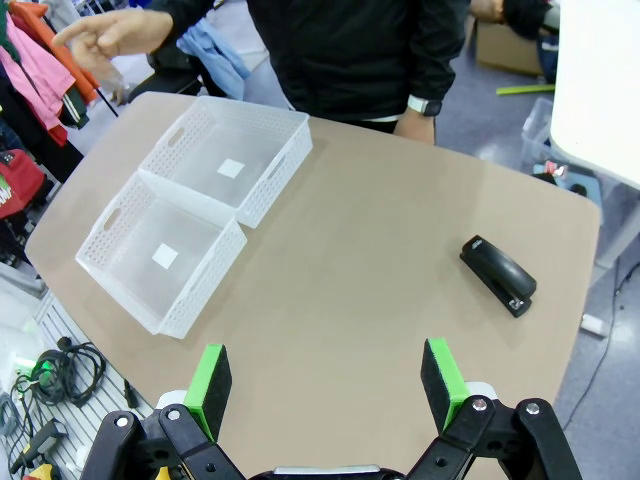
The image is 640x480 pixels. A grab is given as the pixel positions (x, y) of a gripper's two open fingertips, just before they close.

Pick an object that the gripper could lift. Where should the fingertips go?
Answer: [[482, 290], [517, 259]]

